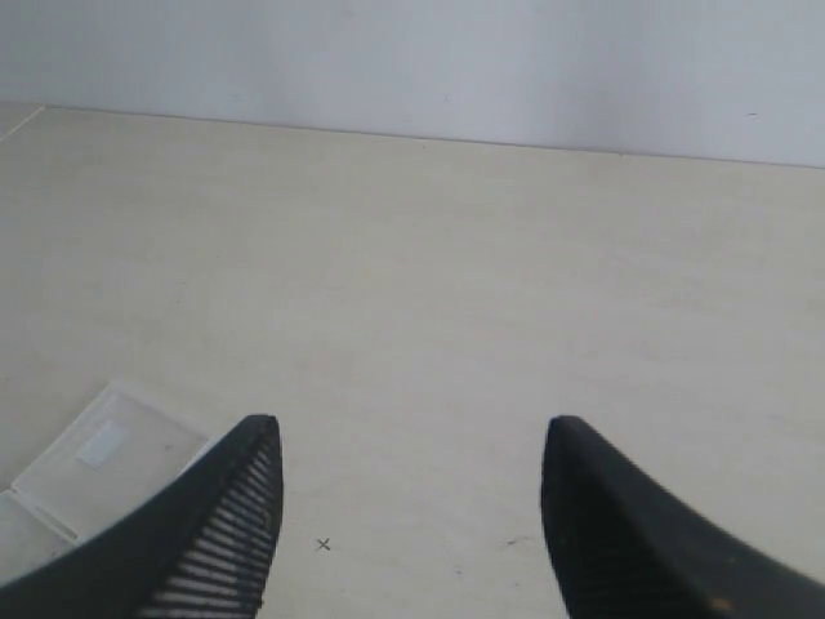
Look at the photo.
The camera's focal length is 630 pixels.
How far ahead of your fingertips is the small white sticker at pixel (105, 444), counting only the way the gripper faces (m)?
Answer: 0.296 m.
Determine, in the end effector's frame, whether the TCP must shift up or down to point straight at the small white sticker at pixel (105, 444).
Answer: Down.
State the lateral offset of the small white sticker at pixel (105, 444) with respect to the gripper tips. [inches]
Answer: 8.6 in to the left.
